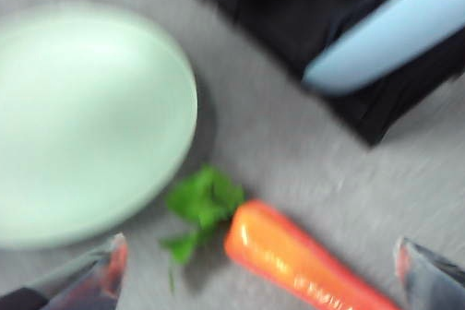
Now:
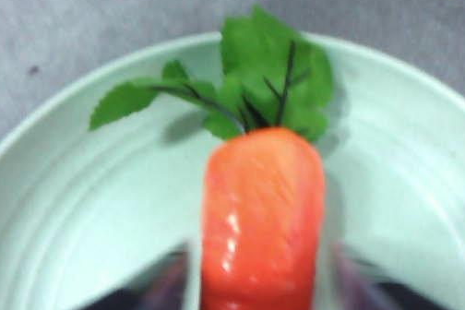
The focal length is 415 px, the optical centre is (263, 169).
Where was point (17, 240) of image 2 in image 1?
out of view
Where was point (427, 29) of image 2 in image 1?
[166, 16]
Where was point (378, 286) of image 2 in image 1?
on the gripper
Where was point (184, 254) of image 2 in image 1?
on the gripper
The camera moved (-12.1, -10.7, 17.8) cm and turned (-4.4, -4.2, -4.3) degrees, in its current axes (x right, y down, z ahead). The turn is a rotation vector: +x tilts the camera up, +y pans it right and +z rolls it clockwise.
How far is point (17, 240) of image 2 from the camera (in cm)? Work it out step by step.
Same point in image 1: out of view, so can't triangulate
Estimated depth ≈ 15.2 cm
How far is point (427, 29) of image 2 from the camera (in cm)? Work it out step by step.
Same point in image 1: (166, 16)
Lens distortion: small
With the camera's turn undone = (166, 16) rotated by (4.4, 4.2, 4.3) degrees = (208, -25)
Shift in x = 208 - 427 = -219 px
Pixels from centre = 208 - 263 = -55 px
Depth = (focal length × move right - pixels from centre × move ahead) / shift = (415 × (-12.1) - (-55) × 17.8) / (-219) = (-5021.5 - (-979)) / (-219) = -4042.5 / (-219) = 18.5 cm
